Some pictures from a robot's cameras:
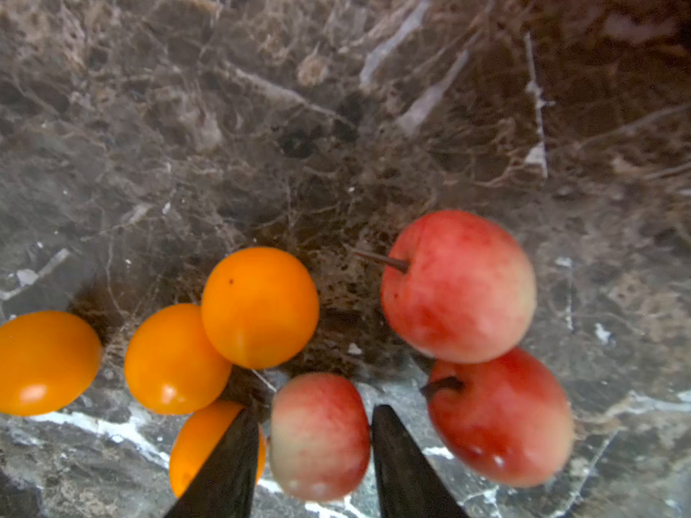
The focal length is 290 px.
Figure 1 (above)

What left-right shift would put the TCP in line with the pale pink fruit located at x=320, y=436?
Right: 0.001 meters

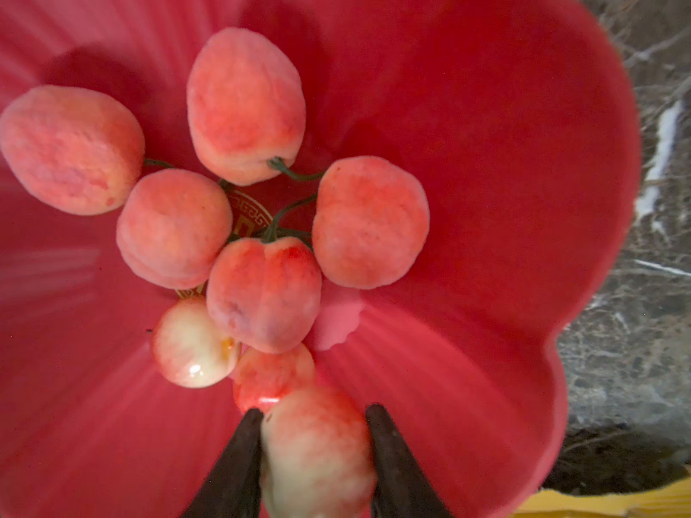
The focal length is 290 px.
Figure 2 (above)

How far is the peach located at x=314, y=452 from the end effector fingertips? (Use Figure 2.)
0.025 meters

